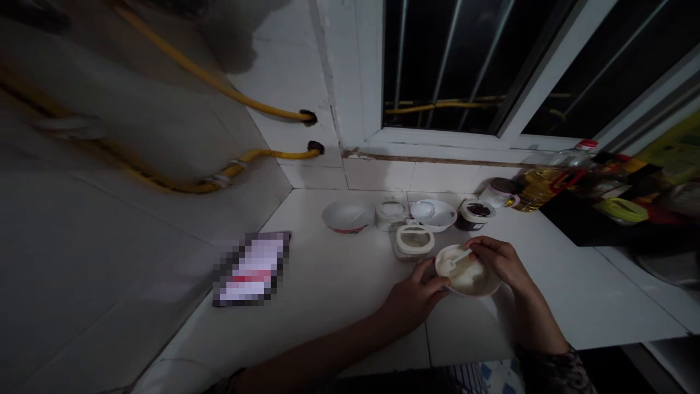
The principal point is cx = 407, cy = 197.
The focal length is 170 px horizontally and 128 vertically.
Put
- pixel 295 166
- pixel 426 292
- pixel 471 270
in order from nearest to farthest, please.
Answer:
pixel 426 292
pixel 471 270
pixel 295 166

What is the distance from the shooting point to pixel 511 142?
1.608 feet

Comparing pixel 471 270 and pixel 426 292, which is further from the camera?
pixel 471 270

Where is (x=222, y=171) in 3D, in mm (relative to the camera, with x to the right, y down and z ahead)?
(-323, -61, 300)

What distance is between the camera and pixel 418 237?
421mm

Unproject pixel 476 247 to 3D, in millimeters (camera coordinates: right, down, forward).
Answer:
(128, 121, 319)

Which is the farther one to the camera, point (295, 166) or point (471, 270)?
point (295, 166)

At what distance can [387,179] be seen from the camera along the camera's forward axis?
1.742ft

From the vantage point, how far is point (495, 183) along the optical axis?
545mm

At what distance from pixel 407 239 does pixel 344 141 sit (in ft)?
1.190

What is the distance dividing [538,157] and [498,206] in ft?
0.721

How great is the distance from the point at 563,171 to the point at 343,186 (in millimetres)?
630

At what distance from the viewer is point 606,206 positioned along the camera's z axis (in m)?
0.418

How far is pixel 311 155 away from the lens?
436mm

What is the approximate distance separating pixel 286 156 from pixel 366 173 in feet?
0.662

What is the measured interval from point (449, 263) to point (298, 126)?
0.502 metres

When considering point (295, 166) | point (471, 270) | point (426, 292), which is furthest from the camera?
point (295, 166)

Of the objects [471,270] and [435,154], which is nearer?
[471,270]

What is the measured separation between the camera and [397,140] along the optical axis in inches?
17.96

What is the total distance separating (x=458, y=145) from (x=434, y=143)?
0.068m

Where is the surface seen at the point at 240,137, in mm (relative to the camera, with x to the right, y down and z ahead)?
(-327, -159, 336)

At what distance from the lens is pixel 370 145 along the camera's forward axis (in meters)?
0.458

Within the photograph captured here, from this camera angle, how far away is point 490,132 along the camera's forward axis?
19.75 inches
